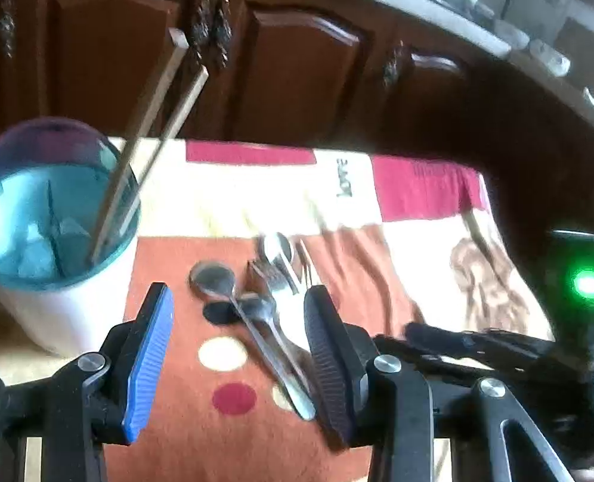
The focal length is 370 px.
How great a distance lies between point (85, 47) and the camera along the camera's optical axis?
1.797ft

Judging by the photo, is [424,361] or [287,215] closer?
[424,361]

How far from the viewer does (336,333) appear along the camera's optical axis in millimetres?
98

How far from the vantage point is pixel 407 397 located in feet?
0.241

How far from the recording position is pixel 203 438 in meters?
0.236

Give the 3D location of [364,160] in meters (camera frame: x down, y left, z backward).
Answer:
(-0.106, -0.092, -0.481)

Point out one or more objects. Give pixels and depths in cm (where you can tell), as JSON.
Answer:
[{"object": "cloth-covered counter", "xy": [218, 467], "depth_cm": 22.4}, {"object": "metal spoon", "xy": [236, 301], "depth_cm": 33.0}, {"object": "translucent blue divided insert", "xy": [51, 229]}]

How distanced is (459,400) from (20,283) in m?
0.198

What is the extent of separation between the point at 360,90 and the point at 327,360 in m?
0.821

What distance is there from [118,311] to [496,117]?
40.09 inches

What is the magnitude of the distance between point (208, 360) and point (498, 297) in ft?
1.275

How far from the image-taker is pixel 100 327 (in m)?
0.228

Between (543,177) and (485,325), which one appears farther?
(543,177)

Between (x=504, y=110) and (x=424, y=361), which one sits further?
(x=504, y=110)

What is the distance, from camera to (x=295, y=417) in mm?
271

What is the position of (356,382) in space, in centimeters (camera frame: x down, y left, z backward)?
(3.3, -1.5, -8.1)

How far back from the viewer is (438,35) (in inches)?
29.27

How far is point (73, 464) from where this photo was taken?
0.153ft
